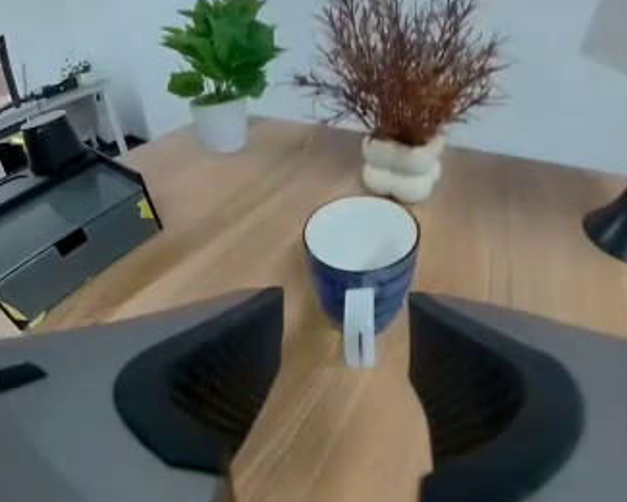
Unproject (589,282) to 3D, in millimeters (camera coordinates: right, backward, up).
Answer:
(257, -218, -51)

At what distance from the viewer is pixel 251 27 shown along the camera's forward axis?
0.36 m

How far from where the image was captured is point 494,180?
351 millimetres

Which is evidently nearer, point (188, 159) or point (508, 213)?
point (508, 213)

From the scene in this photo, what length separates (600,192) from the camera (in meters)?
0.30

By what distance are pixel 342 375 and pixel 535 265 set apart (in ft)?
0.68

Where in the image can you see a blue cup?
(363, 250)

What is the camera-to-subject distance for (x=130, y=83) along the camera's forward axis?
1.83m

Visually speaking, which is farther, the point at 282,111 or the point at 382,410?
the point at 282,111

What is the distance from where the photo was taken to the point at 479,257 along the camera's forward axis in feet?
0.87

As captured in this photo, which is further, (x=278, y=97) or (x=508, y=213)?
(x=278, y=97)

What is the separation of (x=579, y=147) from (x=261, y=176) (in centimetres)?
88.9

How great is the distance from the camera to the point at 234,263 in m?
0.29

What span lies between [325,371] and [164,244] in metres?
0.22

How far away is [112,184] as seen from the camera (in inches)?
12.13

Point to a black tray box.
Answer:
(64, 223)

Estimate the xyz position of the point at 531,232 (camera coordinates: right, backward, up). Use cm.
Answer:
(23.8, -27.5, 0.6)

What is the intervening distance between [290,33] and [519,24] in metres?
0.82

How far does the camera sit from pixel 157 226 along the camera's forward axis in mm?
326
